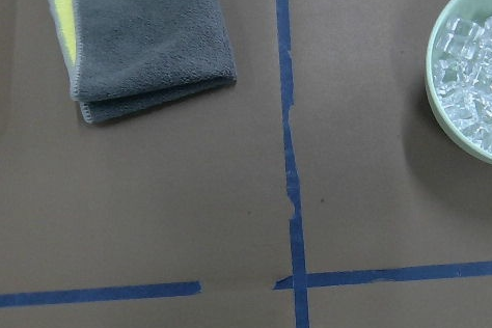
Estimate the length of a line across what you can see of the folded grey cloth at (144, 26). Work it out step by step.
Real span ≈ 12.7 cm
Edge pixels: (62, 50), (219, 6)
Span in pixels = √((219 − 62)² + (50 − 6)²) = 163 px
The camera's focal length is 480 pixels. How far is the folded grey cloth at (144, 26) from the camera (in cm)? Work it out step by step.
Depth = focal length × real span / span in pixels = 480 × 12.7 / 163 = 37.4 cm
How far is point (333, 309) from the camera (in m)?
0.343
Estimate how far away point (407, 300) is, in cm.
34.1
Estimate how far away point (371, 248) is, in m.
0.348
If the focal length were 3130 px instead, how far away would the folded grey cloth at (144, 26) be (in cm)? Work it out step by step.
Depth = focal length × real span / span in pixels = 3130 × 12.7 / 163 = 243.9 cm
